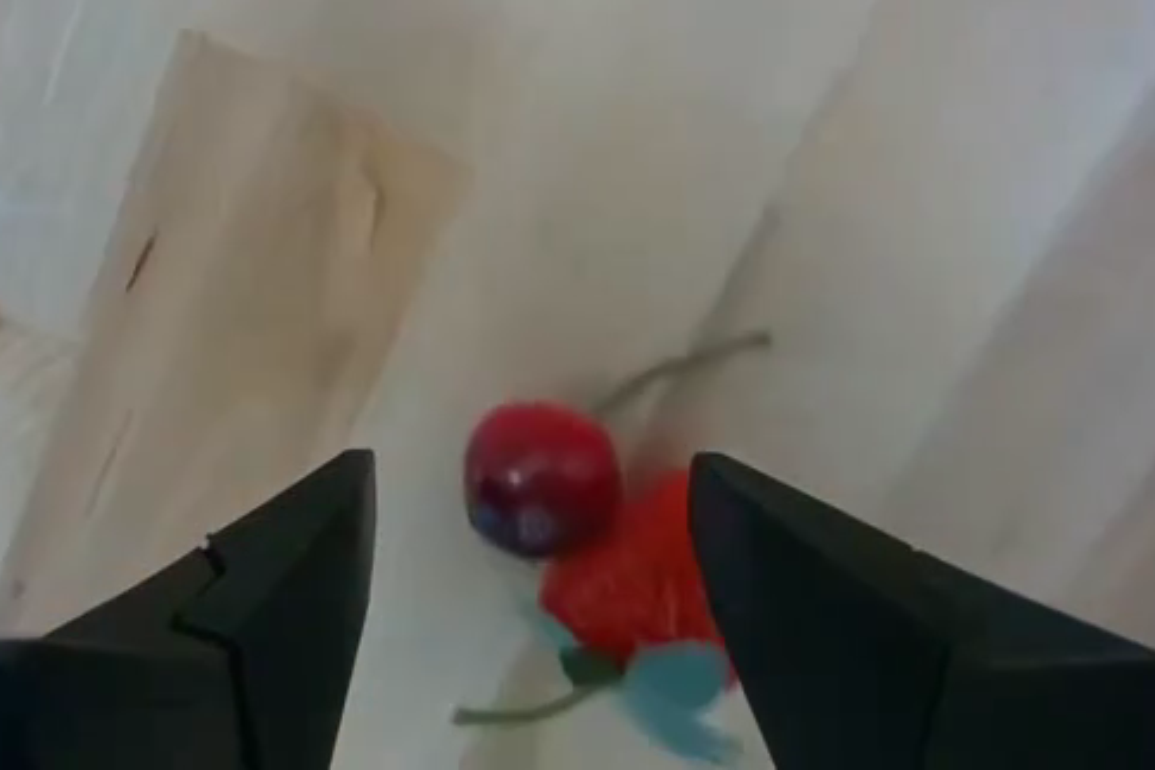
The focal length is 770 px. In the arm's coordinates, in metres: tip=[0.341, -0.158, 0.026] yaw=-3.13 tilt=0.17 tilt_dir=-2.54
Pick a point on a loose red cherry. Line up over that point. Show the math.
Loose red cherry: pixel (540, 478)
Going straight down, the gripper lands at: (530, 473)
Offset right in the picture ≈ 0.001 m
Offset up in the picture ≈ -0.001 m
Picture right, in the arm's axes = (cos(yaw), sin(yaw)) = (cos(-3.13), sin(-3.13)) = (-1.000, -0.012)
Picture up, in the arm's axes = (-sin(yaw), cos(yaw)) = (0.012, -1.000)
Move = offset right × picture right + offset up × picture up = 0.001 × (-1.000, -0.012) + (-0.001) × (0.012, -1.000) = (-0.001, 0.001) m
New position = tip + move = (0.341, -0.158) + (-0.001, 0.001) = (0.340, -0.157) m
Length of the move = √((-0.001)² + 0.001²) = 0.001 m
Lined up before the move (within 0.02 m)? 0.001 < 0.02, so yes
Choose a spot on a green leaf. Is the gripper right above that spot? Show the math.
Green leaf: pixel (588, 666)
Going straight down, the gripper lands at: (530, 473)
Offset right in the picture ≈ 0.010 m
Offset up in the picture ≈ -0.033 m
Picture right, in the arm's axes = (cos(yaw), sin(yaw)) = (cos(-3.13), sin(-3.13)) = (-1.000, -0.012)
Picture up, in the arm's axes = (-sin(yaw), cos(yaw)) = (0.012, -1.000)
Move = offset right × picture right + offset up × picture up = 0.010 × (-1.000, -0.012) + (-0.033) × (0.012, -1.000) = (-0.010, 0.033) m
New position = tip + move = (0.341, -0.158) + (-0.010, 0.033) = (0.331, -0.125) m
Length of the move = √((-0.010)² + 0.033²) = 0.034 m
Lined up (within 0.02 m)? 0.034 ≥ 0.02, so no
